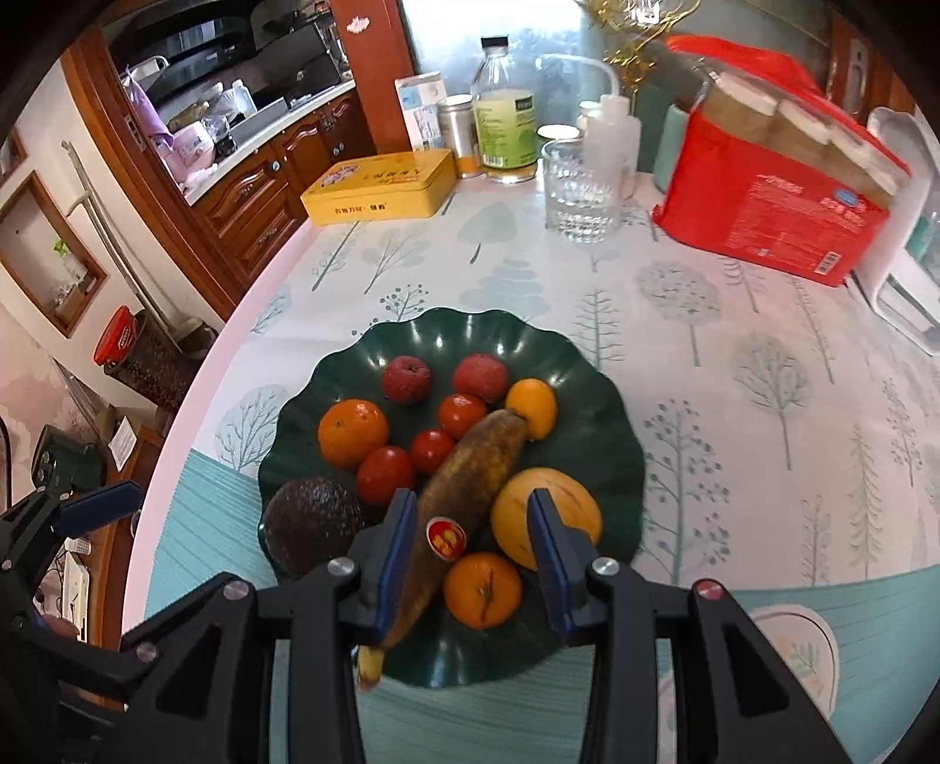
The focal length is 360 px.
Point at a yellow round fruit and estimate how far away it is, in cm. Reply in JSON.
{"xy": [530, 399], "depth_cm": 20.6}
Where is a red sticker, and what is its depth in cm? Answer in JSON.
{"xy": [445, 537], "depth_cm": 16.9}
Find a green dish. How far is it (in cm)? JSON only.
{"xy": [592, 444], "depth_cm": 20.6}
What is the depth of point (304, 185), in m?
1.187
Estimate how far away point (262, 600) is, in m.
0.067
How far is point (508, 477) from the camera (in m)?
0.183
